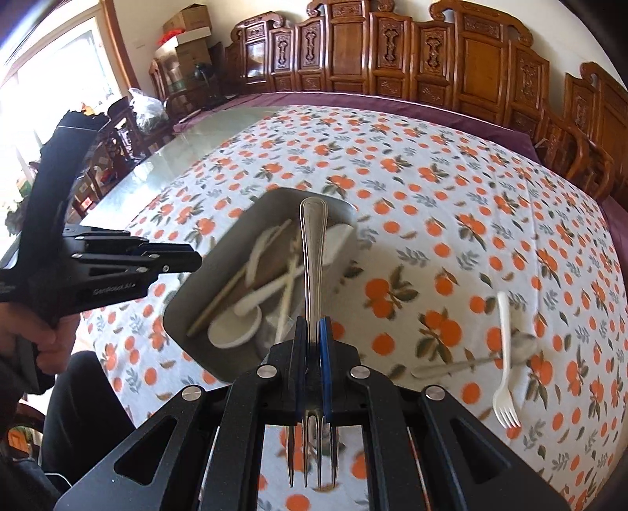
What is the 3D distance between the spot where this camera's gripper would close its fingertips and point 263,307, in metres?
0.116

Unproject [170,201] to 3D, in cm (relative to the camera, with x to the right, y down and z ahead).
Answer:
(-29.1, -13.0, 42.0)

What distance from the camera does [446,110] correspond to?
0.812 meters

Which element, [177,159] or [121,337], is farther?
[177,159]

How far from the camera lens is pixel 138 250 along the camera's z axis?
0.162m

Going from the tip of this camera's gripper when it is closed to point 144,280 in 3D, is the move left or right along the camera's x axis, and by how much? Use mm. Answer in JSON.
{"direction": "left", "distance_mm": 105}

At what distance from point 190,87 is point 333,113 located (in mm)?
1483

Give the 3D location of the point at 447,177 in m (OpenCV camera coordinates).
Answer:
(0.225, -0.146, 0.341)

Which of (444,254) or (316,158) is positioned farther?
(316,158)

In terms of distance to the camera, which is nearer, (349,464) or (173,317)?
(349,464)

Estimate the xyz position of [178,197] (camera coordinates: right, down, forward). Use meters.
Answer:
(-0.272, -0.138, 0.423)

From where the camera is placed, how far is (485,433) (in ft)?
0.141

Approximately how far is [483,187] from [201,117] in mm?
1545

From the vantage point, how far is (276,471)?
15.0 centimetres

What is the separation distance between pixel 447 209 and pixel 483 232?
62mm

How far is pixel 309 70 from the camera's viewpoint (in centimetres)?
110.6

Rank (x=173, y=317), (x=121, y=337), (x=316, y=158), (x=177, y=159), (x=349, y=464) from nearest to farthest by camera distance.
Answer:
1. (x=349, y=464)
2. (x=173, y=317)
3. (x=121, y=337)
4. (x=316, y=158)
5. (x=177, y=159)

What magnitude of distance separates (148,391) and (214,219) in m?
0.268

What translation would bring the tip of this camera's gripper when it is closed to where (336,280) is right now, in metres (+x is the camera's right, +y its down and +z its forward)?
(0.024, -0.021, 0.119)

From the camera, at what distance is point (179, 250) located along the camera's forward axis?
18.7 cm

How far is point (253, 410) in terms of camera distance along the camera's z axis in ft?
0.198

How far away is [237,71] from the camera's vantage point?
4.432 ft

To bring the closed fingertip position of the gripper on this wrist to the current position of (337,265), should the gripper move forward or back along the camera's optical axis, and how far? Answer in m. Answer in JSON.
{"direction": "forward", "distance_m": 0.101}

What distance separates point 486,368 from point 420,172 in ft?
1.031

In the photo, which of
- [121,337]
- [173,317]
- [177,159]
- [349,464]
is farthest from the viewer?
[177,159]

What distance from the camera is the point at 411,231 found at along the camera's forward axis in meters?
0.283

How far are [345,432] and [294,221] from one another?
25.2cm
